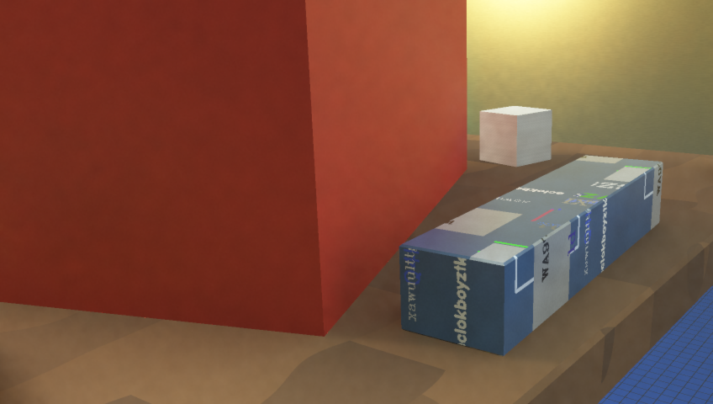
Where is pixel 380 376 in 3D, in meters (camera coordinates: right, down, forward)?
(0.008, 0.058, 0.244)

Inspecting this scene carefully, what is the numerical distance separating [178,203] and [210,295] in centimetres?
3.8

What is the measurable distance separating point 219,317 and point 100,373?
51mm

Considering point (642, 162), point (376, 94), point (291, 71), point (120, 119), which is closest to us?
point (291, 71)

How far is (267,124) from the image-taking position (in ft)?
0.856

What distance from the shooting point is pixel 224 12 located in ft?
0.838

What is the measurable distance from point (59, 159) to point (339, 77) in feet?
0.385

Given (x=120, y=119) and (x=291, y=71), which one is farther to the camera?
(x=120, y=119)

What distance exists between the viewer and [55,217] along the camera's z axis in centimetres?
30.2

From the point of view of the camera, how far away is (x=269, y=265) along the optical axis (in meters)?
0.275

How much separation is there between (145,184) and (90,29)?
2.41 inches

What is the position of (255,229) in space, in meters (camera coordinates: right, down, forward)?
(-0.038, 0.010, 0.273)

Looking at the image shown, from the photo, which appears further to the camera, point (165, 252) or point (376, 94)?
point (376, 94)

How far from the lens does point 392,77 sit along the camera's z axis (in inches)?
13.70

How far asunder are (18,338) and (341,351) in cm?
12.8

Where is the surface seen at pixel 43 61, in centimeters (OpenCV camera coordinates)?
(-12.1, -5.4, 28.5)

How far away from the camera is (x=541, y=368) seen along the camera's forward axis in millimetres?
245

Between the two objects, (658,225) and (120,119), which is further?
(658,225)

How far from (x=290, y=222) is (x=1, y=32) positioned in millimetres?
138

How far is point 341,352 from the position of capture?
0.262 m

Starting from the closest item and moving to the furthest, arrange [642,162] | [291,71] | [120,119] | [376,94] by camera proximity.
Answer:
[291,71] < [120,119] < [376,94] < [642,162]

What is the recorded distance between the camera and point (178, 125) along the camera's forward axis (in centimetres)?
27.3

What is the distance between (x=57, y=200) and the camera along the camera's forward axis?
29.9 cm
